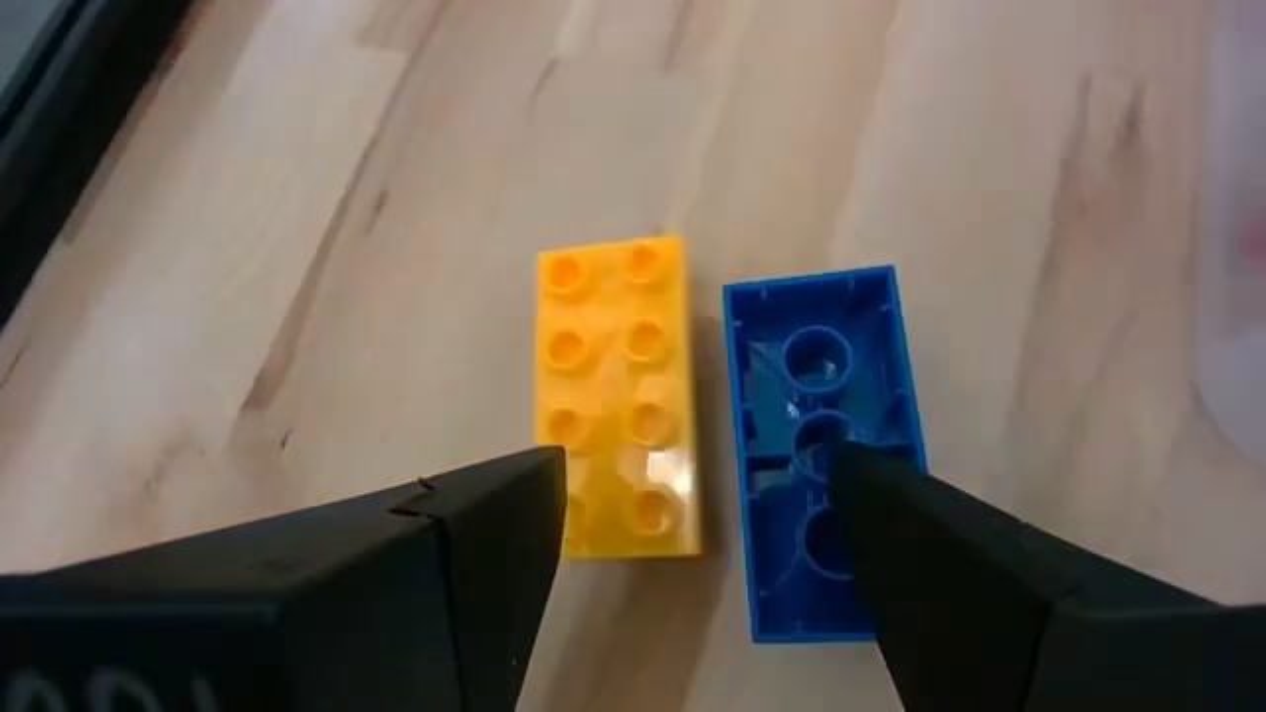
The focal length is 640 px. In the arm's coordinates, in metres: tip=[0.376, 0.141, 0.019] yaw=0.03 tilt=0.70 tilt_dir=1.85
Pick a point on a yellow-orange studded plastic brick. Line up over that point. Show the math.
Yellow-orange studded plastic brick: pixel (618, 396)
Going straight down, the gripper lands at: (704, 480)
Error right in the picture ≈ -0.017 m
Error up in the picture ≈ 0.017 m
Picture right, in the arm's axes = (cos(yaw), sin(yaw)) = (cos(0.03), sin(0.03)) = (1.000, 0.030)
Picture up, in the arm's axes = (-sin(yaw), cos(yaw)) = (-0.030, 1.000)
Move = error right × picture right + error up × picture up = -0.017 × (1.000, 0.030) + 0.017 × (-0.030, 1.000) = (-0.018, 0.016) m
New position = tip + move = (0.376, 0.141) + (-0.018, 0.016) = (0.358, 0.157) m
Length of the move = √((-0.018)² + 0.016²) = 0.024 m
Lined up already (within 0.02 m)? 0.024 ≥ 0.02, so no
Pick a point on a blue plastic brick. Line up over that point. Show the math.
Blue plastic brick: pixel (815, 453)
Going straight down, the gripper lands at: (704, 480)
Error right in the picture ≈ 0.020 m
Error up in the picture ≈ 0.004 m
Picture right, in the arm's axes = (cos(yaw), sin(yaw)) = (cos(0.03), sin(0.03)) = (1.000, 0.030)
Picture up, in the arm's axes = (-sin(yaw), cos(yaw)) = (-0.030, 1.000)
Move = error right × picture right + error up × picture up = 0.020 × (1.000, 0.030) + 0.004 × (-0.030, 1.000) = (0.020, 0.005) m
New position = tip + move = (0.376, 0.141) + (0.020, 0.005) = (0.396, 0.146) m
Length of the move = √(0.020² + 0.005²) = 0.021 m
Lined up already (within 0.02 m)? 0.021 ≥ 0.02, so no
